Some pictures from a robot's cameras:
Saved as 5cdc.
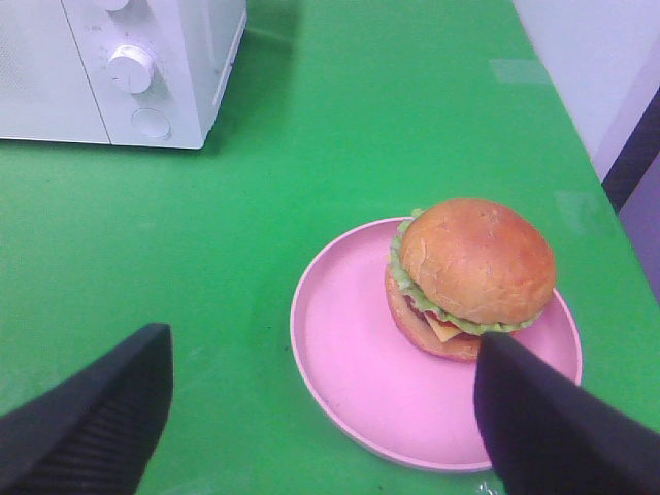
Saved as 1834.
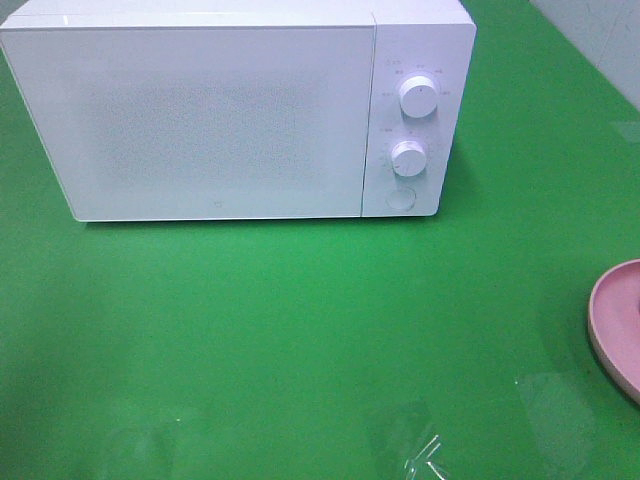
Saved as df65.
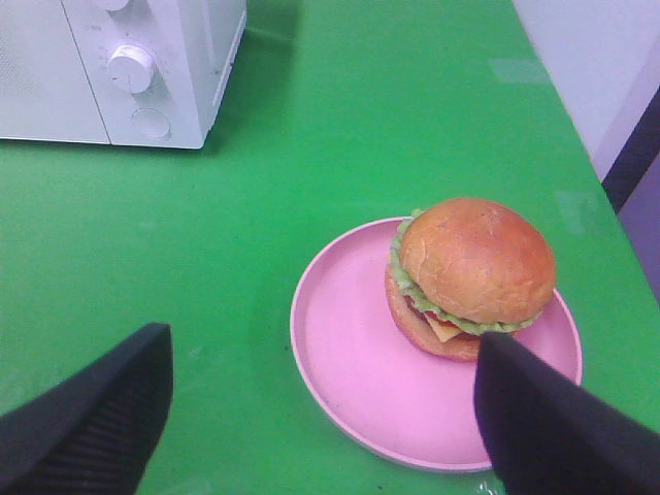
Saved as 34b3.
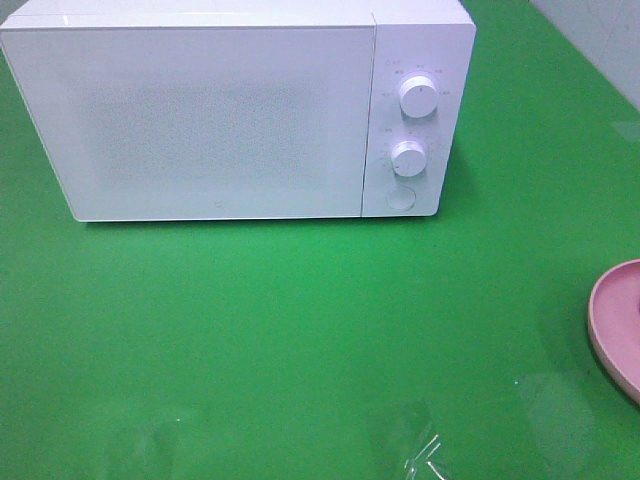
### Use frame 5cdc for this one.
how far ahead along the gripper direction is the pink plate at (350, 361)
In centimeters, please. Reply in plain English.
21.6 cm forward.

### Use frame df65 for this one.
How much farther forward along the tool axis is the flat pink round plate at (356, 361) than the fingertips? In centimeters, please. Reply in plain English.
It's 21.6 cm.

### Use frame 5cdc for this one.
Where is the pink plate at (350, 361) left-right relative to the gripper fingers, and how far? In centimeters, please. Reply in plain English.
I'd say 1.9 cm right.

